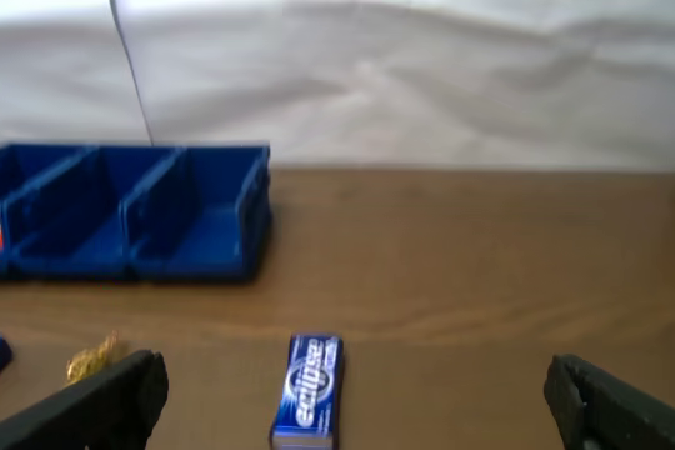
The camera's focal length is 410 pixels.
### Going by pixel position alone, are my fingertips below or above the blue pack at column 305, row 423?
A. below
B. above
B

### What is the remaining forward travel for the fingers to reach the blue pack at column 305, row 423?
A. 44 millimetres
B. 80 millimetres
B

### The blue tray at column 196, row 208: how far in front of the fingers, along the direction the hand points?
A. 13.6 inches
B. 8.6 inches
A

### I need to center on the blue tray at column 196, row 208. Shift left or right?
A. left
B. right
A

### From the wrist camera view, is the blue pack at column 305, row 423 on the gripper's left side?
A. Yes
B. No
A

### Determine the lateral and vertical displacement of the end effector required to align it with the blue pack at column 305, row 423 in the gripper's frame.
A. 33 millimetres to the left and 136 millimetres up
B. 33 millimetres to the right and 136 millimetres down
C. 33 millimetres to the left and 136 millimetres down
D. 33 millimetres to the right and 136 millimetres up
C

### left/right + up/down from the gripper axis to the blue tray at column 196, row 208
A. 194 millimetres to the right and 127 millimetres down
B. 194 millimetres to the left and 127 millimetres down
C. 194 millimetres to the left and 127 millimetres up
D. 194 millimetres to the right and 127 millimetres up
B

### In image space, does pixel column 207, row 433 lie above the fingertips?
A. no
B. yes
A

